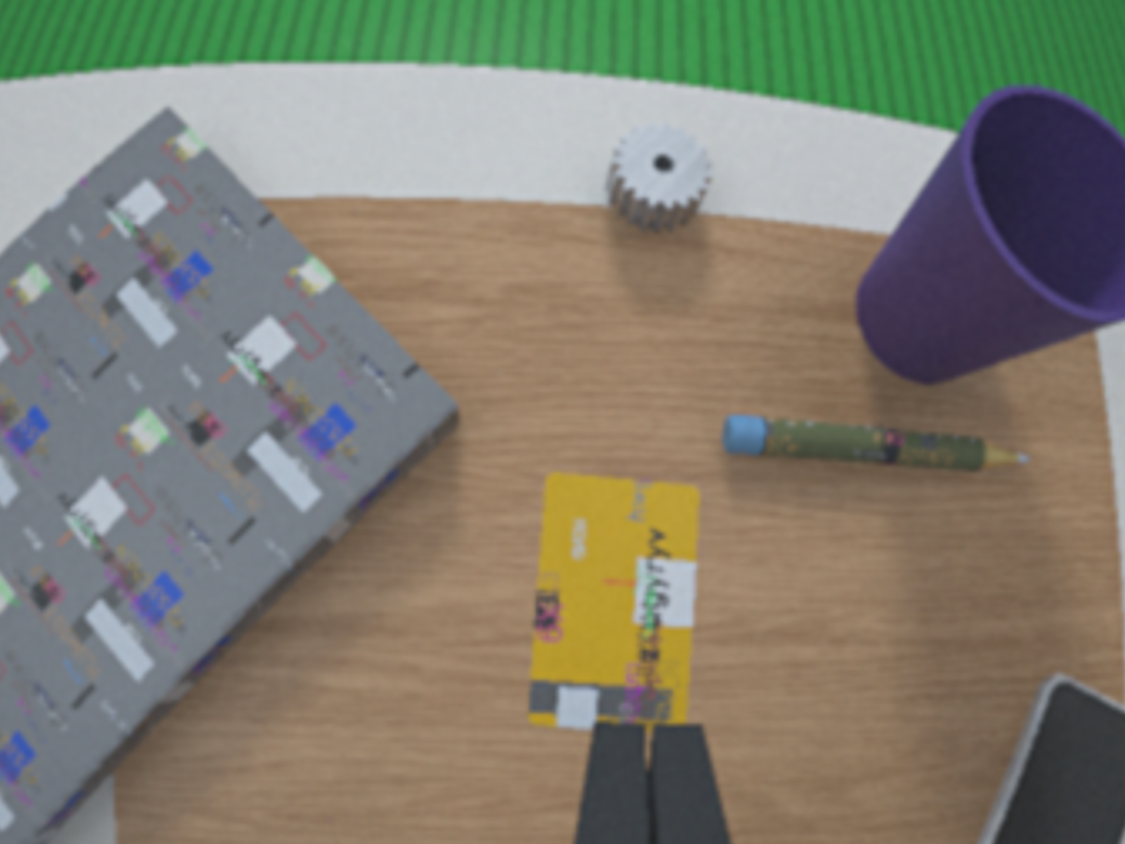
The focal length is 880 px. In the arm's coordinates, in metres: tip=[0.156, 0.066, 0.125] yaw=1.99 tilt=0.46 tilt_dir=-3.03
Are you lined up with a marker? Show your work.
Marker: pixel (862, 443)
Spot straight below the gripper: (566, 711)
Offset right in the picture ≈ 0.101 m
Offset up in the picture ≈ 0.096 m
Picture right, in the arm's axes = (cos(yaw), sin(yaw)) = (cos(1.99), sin(1.99)) = (-0.407, 0.913)
Picture up, in the arm's axes = (-sin(yaw), cos(yaw)) = (-0.913, -0.407)
Move = offset right × picture right + offset up × picture up = 0.101 × (-0.407, 0.913) + 0.096 × (-0.913, -0.407) = (-0.129, 0.053) m
New position = tip + move = (0.156, 0.066) + (-0.129, 0.053) = (0.027, 0.119) m
Distance to move = √((-0.129)² + 0.053²) = 0.139 m
Lined up (within 0.02 m)? 0.139 ≥ 0.02, so no
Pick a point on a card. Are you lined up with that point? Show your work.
Card: pixel (614, 601)
Spot straight below the gripper: (566, 711)
Offset right in the picture ≈ 0.016 m
Offset up in the picture ≈ 0.038 m
Picture right, in the arm's axes = (cos(yaw), sin(yaw)) = (cos(1.99), sin(1.99)) = (-0.407, 0.913)
Picture up, in the arm's axes = (-sin(yaw), cos(yaw)) = (-0.913, -0.407)
Move = offset right × picture right + offset up × picture up = 0.016 × (-0.407, 0.913) + 0.038 × (-0.913, -0.407) = (-0.041, -0.001) m
New position = tip + move = (0.156, 0.066) + (-0.041, -0.001) = (0.115, 0.065) m
Distance to move = √((-0.041)² + (-0.001)²) = 0.041 m
Lined up (within 0.02 m)? 0.041 ≥ 0.02, so no
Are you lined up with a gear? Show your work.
Gear: pixel (654, 192)
Spot straight below the gripper: (566, 711)
Offset right in the picture ≈ 0.021 m
Offset up in the picture ≈ 0.181 m
Picture right, in the arm's axes = (cos(yaw), sin(yaw)) = (cos(1.99), sin(1.99)) = (-0.407, 0.913)
Picture up, in the arm's axes = (-sin(yaw), cos(yaw)) = (-0.913, -0.407)
Move = offset right × picture right + offset up × picture up = 0.021 × (-0.407, 0.913) + 0.181 × (-0.913, -0.407) = (-0.174, -0.054) m
New position = tip + move = (0.156, 0.066) + (-0.174, -0.054) = (-0.018, 0.012) m
Distance to move = √((-0.174)² + (-0.054)²) = 0.182 m
Lined up (within 0.02 m)? 0.182 ≥ 0.02, so no
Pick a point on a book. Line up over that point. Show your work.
Book: pixel (88, 494)
Spot straight below the gripper: (566, 711)
Offset right in the picture ≈ -0.163 m
Offset up in the picture ≈ 0.059 m
Picture right, in the arm's axes = (cos(yaw), sin(yaw)) = (cos(1.99), sin(1.99)) = (-0.407, 0.913)
Picture up, in the arm's axes = (-sin(yaw), cos(yaw)) = (-0.913, -0.407)
Move = offset right × picture right + offset up × picture up = -0.163 × (-0.407, 0.913) + 0.059 × (-0.913, -0.407) = (0.012, -0.173) m
New position = tip + move = (0.156, 0.066) + (0.012, -0.173) = (0.168, -0.107) m
Distance to move = √(0.012² + (-0.173)²) = 0.173 m
Lined up before moving (within 0.02 m)? 0.173 ≥ 0.02, so no
